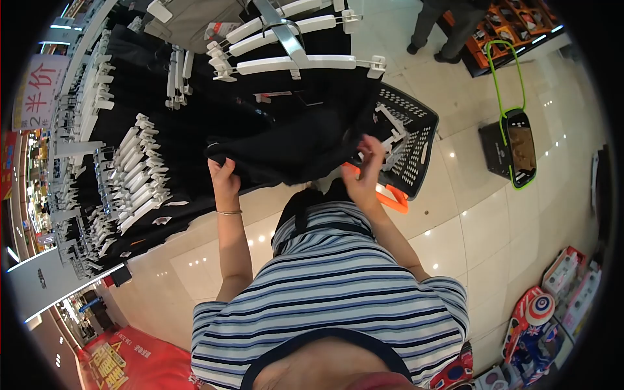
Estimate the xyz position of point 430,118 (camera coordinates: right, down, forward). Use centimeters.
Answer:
(61.5, -38.5, 81.3)

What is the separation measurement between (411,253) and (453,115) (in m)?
1.403

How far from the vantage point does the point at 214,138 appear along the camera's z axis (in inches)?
10.98

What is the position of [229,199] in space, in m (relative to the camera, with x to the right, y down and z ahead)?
(-0.147, 0.009, 0.361)

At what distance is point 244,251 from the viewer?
1.376ft

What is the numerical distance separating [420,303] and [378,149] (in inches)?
9.93

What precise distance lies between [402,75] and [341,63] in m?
1.362

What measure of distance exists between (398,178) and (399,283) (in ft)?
3.031

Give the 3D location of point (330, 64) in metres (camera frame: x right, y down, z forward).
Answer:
(0.035, -0.202, 0.262)

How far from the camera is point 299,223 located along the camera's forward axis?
1.560ft

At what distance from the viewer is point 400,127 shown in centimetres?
108.8

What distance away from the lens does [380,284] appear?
0.218 meters

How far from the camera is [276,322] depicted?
0.638 feet

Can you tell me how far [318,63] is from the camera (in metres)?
0.262

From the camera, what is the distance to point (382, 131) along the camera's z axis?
3.634ft

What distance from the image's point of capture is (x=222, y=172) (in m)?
0.308

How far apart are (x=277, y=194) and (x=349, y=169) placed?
1.287 metres
